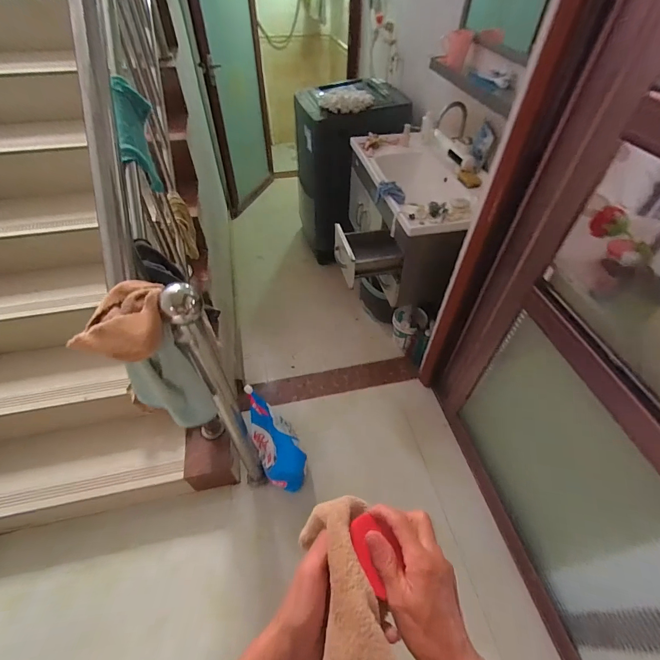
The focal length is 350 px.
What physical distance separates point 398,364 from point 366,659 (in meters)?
1.481

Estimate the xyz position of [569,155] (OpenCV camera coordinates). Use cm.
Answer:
(52.2, -38.1, 75.6)

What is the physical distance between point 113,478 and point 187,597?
49.4 centimetres

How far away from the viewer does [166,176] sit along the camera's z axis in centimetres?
122.6

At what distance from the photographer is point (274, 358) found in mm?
1887

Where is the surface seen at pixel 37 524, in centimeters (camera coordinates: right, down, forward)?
(-102.2, 68.2, 121.4)

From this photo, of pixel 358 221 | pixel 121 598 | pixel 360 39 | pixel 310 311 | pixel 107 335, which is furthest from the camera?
pixel 360 39

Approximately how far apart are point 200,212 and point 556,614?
1.851 meters

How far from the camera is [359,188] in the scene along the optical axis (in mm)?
1668

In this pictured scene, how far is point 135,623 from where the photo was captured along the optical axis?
114.8 centimetres

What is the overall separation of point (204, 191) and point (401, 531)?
5.398 ft

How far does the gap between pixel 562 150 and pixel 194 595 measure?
1706 mm

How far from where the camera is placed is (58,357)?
5.026 feet

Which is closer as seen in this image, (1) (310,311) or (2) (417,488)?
(2) (417,488)

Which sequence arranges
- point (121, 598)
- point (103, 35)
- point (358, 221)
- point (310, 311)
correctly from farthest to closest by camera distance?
point (310, 311) → point (358, 221) → point (121, 598) → point (103, 35)

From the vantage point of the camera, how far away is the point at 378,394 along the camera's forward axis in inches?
62.27

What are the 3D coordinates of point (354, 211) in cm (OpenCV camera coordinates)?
(13.2, -63.2, 185.9)

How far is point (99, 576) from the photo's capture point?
1.196 m

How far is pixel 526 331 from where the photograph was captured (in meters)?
1.011

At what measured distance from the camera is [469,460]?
54.38 inches

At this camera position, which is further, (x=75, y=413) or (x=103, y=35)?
(x=75, y=413)

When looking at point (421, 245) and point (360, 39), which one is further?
point (360, 39)

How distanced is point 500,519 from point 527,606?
24.7 cm
